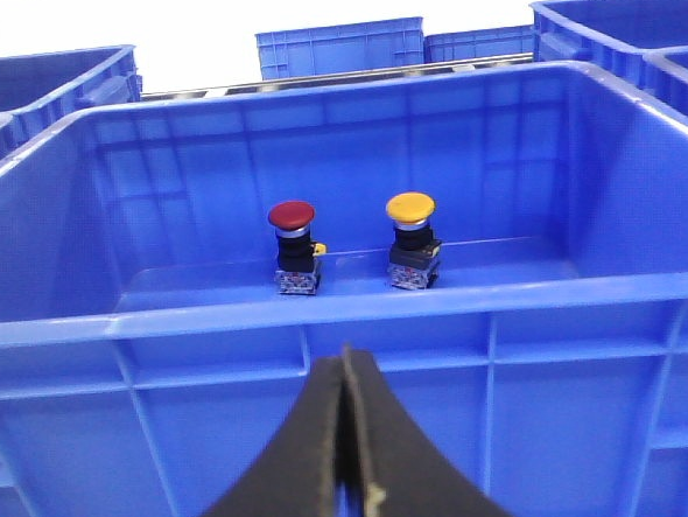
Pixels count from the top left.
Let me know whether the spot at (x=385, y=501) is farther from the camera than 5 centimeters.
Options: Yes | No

Yes

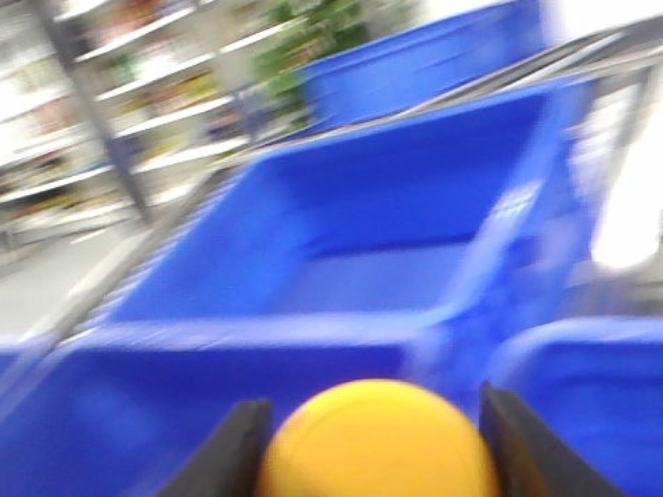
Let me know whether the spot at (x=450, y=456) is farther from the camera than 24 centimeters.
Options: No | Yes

No

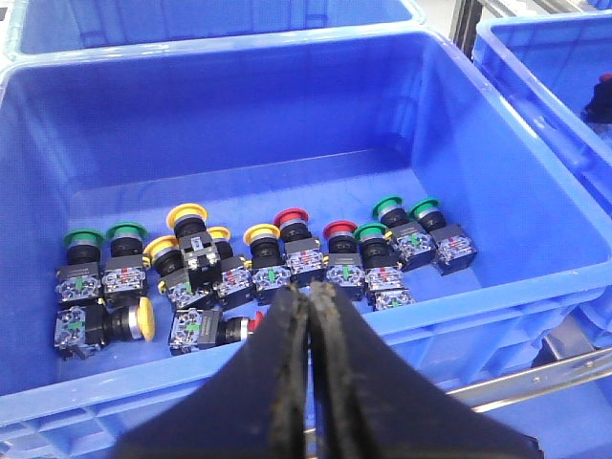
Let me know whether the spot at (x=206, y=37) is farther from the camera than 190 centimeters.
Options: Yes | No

No

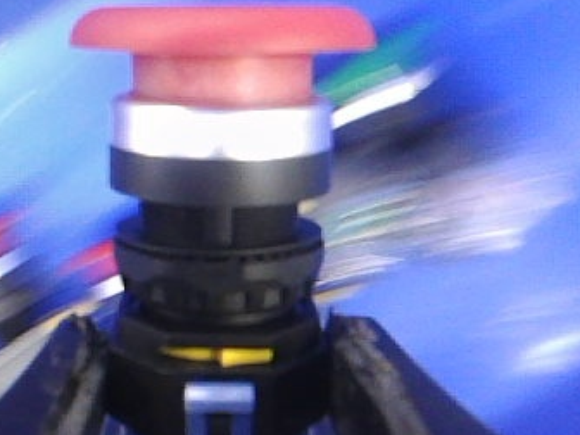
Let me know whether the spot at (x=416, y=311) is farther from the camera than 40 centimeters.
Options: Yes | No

No

